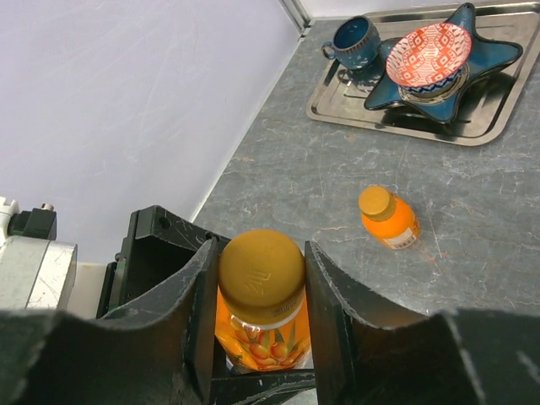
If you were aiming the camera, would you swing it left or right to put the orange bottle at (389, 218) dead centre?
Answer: Right
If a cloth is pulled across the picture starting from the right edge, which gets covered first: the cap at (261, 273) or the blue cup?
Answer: The blue cup
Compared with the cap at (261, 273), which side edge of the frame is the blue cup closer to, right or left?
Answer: Right
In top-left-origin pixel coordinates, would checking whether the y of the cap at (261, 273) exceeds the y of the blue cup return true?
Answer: Yes
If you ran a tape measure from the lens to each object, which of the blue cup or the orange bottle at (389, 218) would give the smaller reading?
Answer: The orange bottle
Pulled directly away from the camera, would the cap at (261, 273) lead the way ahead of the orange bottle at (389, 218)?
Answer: No
